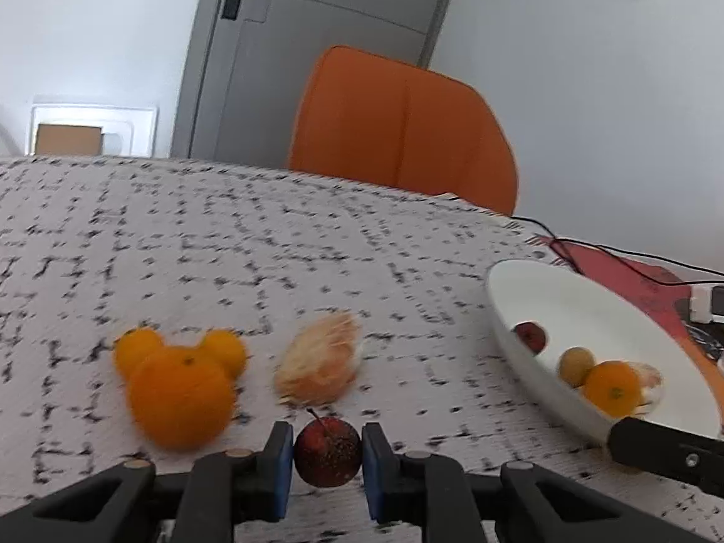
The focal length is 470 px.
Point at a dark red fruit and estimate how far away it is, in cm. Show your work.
Position in the image: (328, 446)
Opposite edges: (327, 417), (327, 487)
Apparent size = 487 - 417 = 70 px
Real size ~ 2.1 cm
Distance from the camera = focal length * real size / apparent size = 470 * 2.1 / 70 = 14.1 cm
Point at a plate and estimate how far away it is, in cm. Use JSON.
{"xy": [576, 310], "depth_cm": 34.6}
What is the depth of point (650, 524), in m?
0.061
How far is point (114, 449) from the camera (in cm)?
16.4
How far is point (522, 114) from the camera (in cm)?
115.9
